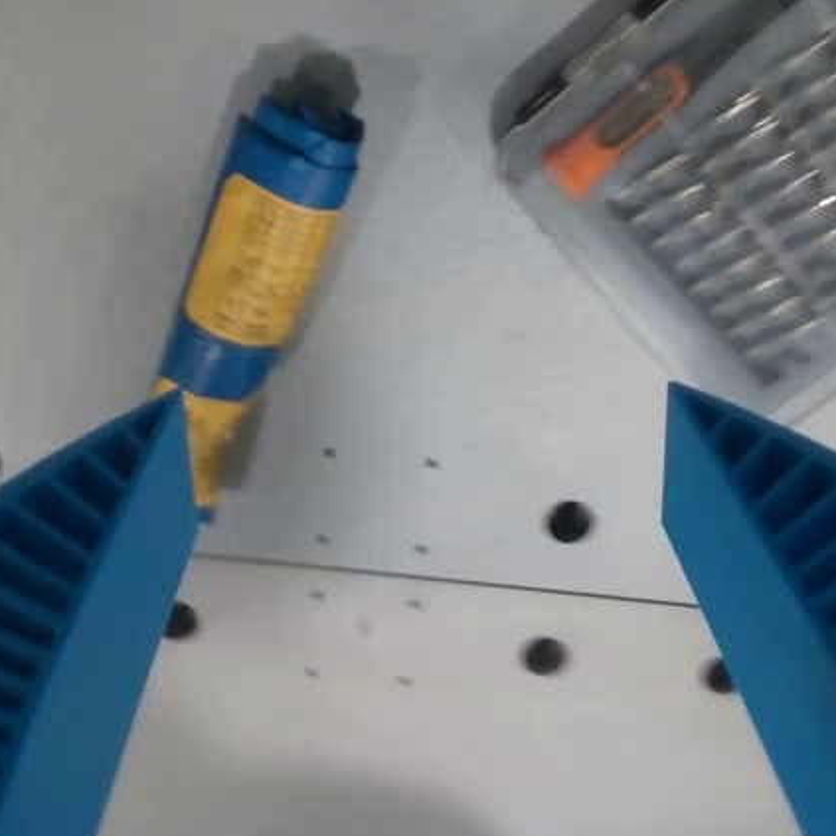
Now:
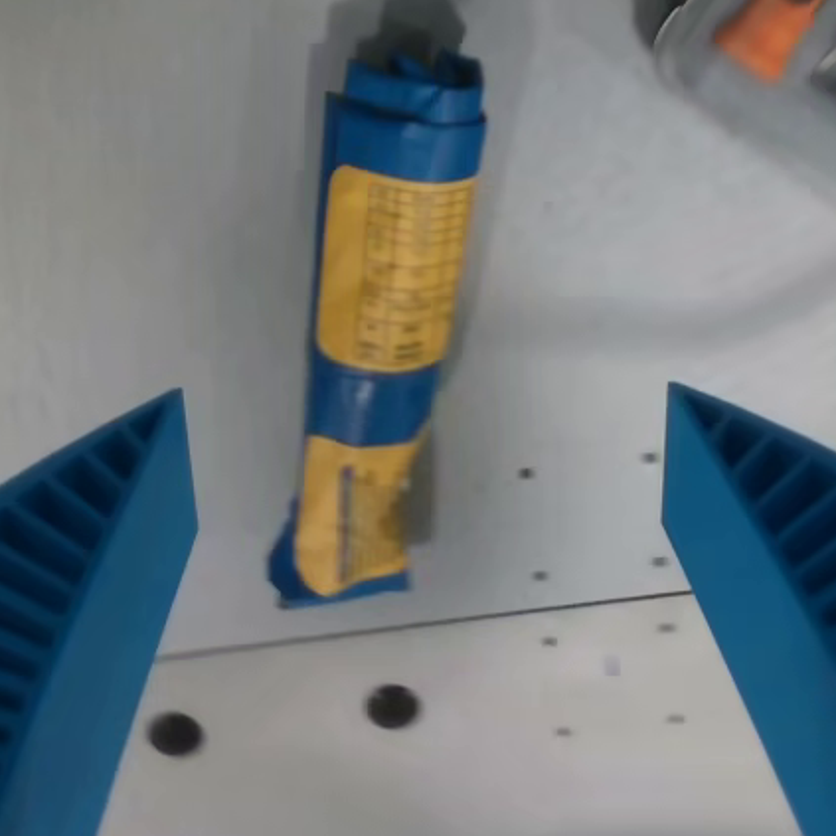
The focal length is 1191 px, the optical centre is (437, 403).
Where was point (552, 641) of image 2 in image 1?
[319, 595]
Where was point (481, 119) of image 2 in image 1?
[353, 168]
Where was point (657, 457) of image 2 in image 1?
[439, 464]
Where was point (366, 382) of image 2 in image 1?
[216, 346]
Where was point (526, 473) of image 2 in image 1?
[330, 452]
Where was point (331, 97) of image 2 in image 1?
[242, 118]
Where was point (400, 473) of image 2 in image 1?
[226, 425]
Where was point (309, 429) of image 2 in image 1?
[161, 372]
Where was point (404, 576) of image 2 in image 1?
[210, 511]
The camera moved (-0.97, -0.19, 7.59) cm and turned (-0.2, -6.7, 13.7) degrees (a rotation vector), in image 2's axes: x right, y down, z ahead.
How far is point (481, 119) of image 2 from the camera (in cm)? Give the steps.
Same point in image 1: (353, 168)
Lens distortion: small
Without the rotation = (353, 168) rotated by (0.2, 6.7, -13.7) degrees = (438, 175)
Disparity in y = 175 − 119 = 56 px
Pixels from centre = 175 − 403 = -228 px
Depth = (focal length × move down − pixels from centre × move ahead) ÷ disparity = (1191 × (-0.19) − (-228) × 7.59) ÷ 56 = (-226.29 − (-1730.52)) ÷ 56 = 1504.23 ÷ 56 = 26.9 cm
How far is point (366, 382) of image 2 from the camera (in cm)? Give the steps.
Same point in image 1: (216, 346)
Lens distortion: small
Without the rotation = (216, 346) rotated by (0.2, 6.7, -13.7) degrees = (349, 379)
Disparity in x = 349 − 366 = -17 px
Pixels from centre = 349 − 437 = -88 px
Depth = (focal length × move right − pixels from centre × move ahead) ÷ disparity = (1191 × (-0.97) − (-88) × 7.59) ÷ (-17) = (-1155.27 − (-667.92)) ÷ (-17) = -487.35 ÷ (-17) = 28.7 cm
